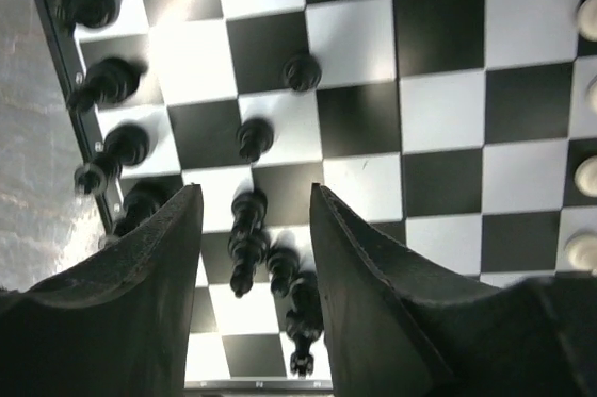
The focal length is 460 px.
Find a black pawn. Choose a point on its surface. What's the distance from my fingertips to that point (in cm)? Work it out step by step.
Where the fingertips would meet: pixel (255, 197), depth ≈ 14.9 cm
Black pawn: pixel (255, 135), depth ≈ 18.8 cm
Ahead = object depth - fingertip depth = 18.8 - 14.9 = 3.9 cm
Right of the fingertips ≈ 0.0 cm
Down from the fingertips ≈ -2.0 cm
Straight-line distance = sqrt(ahead^2 + right^2 + down^2) = sqrt(3.9^2 + 0.0^2 + (-2.0)^2) = 4.4 cm
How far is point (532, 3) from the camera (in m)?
0.163
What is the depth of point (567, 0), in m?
0.161
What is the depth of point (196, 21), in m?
0.181
